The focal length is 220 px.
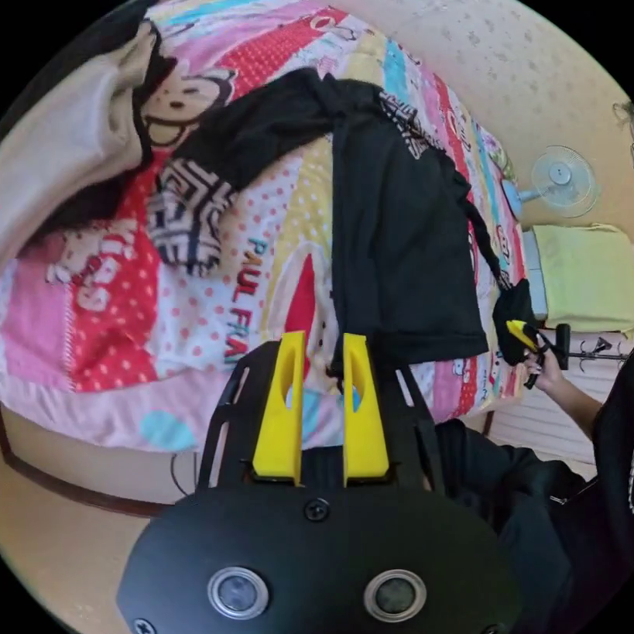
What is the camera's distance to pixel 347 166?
33.6 centimetres

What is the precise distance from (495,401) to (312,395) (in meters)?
0.836

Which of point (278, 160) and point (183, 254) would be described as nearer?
point (183, 254)

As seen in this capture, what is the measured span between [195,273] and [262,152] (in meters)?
0.206

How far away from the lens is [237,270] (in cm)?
26.7

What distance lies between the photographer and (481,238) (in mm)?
604

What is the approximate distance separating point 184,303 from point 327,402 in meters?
0.232

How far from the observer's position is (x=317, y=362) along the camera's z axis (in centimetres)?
29.8

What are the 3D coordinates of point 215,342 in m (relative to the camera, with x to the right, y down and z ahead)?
(-0.116, 0.027, 0.234)

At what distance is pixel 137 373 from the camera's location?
197 mm

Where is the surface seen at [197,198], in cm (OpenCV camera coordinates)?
(-14.1, -14.3, 22.0)

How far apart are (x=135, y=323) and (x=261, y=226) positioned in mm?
201

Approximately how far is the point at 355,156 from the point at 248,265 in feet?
0.921

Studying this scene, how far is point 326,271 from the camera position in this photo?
1.090 ft

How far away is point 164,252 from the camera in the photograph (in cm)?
19.1

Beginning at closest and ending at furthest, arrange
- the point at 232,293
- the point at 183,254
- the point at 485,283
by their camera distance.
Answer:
the point at 183,254
the point at 232,293
the point at 485,283

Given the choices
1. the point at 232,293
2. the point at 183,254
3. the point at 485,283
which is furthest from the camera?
the point at 485,283

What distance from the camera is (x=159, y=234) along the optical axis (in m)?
0.188

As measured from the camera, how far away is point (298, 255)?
31.1 centimetres

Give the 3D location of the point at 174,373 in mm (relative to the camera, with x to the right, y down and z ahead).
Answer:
(-165, 61, 217)

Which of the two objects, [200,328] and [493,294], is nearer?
[200,328]

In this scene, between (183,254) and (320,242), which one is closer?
(183,254)

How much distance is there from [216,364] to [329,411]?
0.573ft
